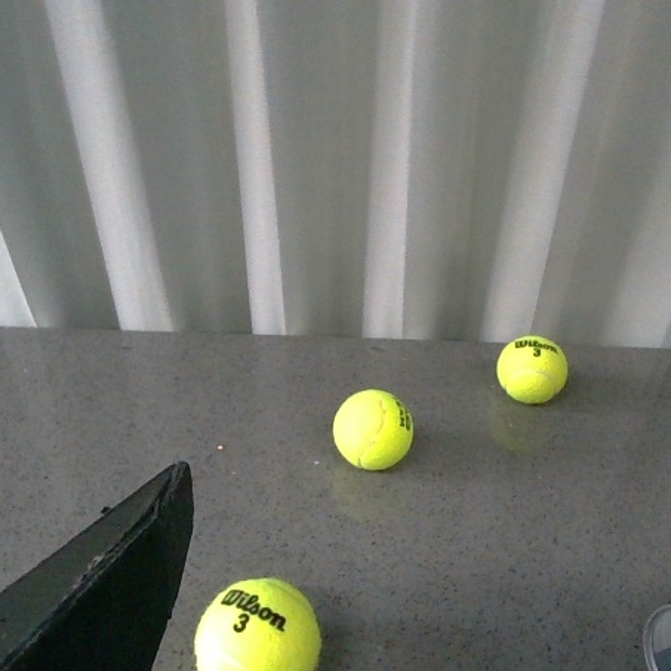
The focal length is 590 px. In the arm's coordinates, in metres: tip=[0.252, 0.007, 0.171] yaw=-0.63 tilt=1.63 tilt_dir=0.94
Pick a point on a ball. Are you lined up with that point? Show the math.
Ball: at (259, 633)
Where the gripper would land if lowered straight down: below the image
Offset right in the image ~ -0.064 m
Offset up in the image ~ 0.133 m
Image right, in the arm's axes = (cos(yaw), sin(yaw)) = (cos(-0.63), sin(-0.63)) = (0.808, -0.589)
Image up, in the arm's axes = (-sin(yaw), cos(yaw)) = (0.589, 0.808)
Move = offset right * image right + offset up * image up = -0.064 * (0.808, -0.589) + 0.133 * (0.589, 0.808) = (0.027, 0.145) m
Target = tip + move = (0.252, 0.007) + (0.027, 0.145) = (0.279, 0.152) m
Distance to move = sqrt(0.027**2 + 0.145**2) = 0.147 m
Lined up (within 0.02 m)? 0.147 >= 0.02, so no
